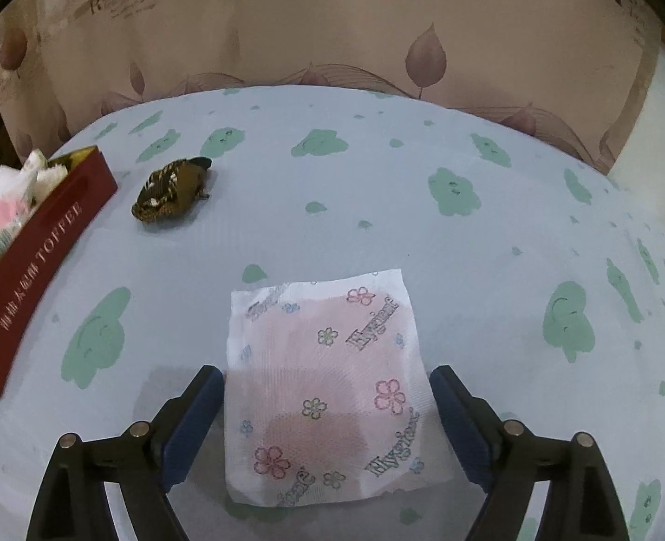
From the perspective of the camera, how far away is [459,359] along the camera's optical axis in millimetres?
121

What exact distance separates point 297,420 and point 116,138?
45.9cm

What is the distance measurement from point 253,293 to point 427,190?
145 millimetres

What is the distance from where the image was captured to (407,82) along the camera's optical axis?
0.32 meters

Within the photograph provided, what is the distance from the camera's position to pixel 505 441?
0.06 meters

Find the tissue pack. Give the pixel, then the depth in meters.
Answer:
[328,389], 0.105 meters

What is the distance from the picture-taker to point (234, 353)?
0.395 feet

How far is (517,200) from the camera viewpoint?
0.670 ft

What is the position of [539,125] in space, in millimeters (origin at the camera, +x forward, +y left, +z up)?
(276, -280, 203)

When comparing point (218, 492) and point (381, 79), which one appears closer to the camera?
point (218, 492)

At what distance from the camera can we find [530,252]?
167 millimetres

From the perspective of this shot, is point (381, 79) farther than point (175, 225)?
Yes

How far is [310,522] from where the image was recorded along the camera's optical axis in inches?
3.04

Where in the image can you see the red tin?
[35,273]

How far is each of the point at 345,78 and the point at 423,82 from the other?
0.343ft

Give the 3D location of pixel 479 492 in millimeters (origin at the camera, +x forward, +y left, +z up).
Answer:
(82, -64, -92)

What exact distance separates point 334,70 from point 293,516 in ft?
1.45

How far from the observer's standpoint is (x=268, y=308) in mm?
134

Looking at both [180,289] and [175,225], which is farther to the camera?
[175,225]
